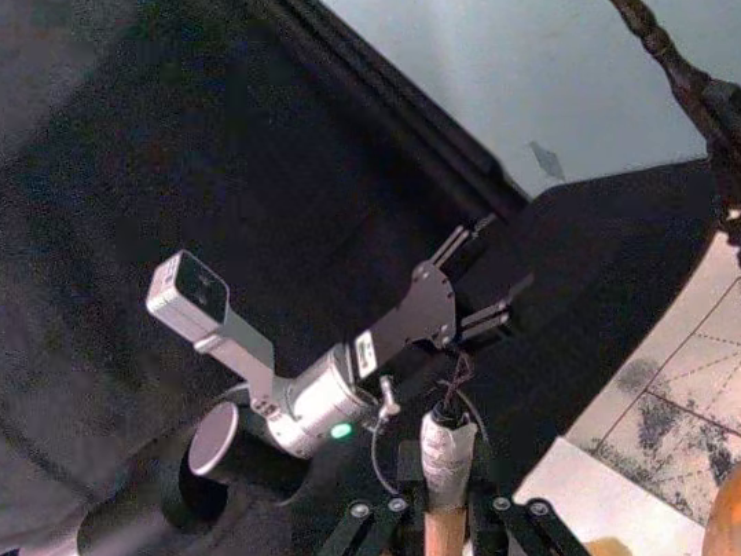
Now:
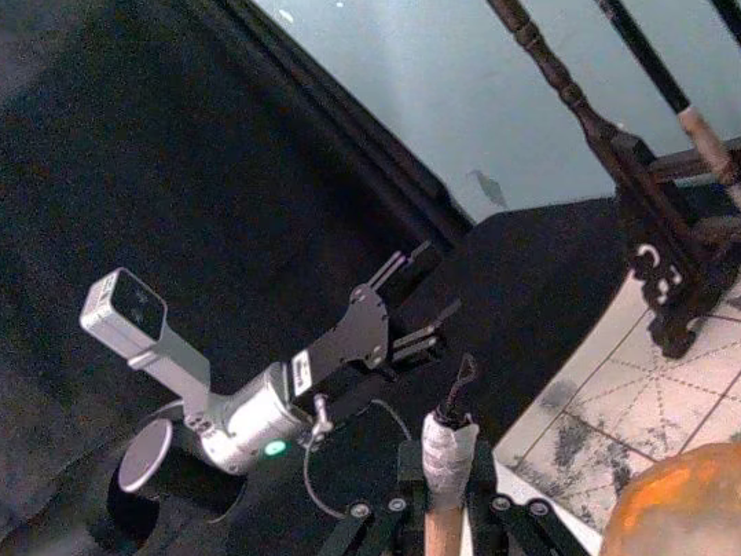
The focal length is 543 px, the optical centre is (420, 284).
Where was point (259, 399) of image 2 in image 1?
[323, 382]
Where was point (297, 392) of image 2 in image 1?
[362, 374]
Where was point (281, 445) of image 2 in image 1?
[347, 428]
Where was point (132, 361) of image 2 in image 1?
[198, 344]
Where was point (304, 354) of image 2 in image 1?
[367, 335]
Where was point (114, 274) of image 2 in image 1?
[177, 257]
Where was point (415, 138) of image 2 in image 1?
[467, 112]
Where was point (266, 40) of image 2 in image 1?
[312, 20]
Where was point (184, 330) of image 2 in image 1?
[247, 313]
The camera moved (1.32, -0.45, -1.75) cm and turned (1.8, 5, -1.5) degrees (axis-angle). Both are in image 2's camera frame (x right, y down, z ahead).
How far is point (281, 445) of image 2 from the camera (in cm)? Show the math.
In image 1: (347, 428)
Lens distortion: small
Corrected for the turn = (347, 428) rotated by (-1.8, -5, 1.5) degrees = (293, 446)
Parallax in x = 293 - 281 = 12 px
Pixels from centre = 293 - 420 = -127 px
Depth = (focal length × move right - pixels from centre × move ahead) / parallax = (543 × 1.32 - (-127) × (-1.75)) / 12 = (716.76 - 222.25) / 12 = 494.51 / 12 = 41.2 cm
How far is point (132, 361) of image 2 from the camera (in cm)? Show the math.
In image 1: (198, 344)
Lens distortion: small
Corrected for the turn = (198, 344) rotated by (-1.8, -5, 1.5) degrees = (138, 357)
Parallax in x = 138 - 132 = 6 px, too small to triangulate
Estimated depth ≈ 33.2 cm
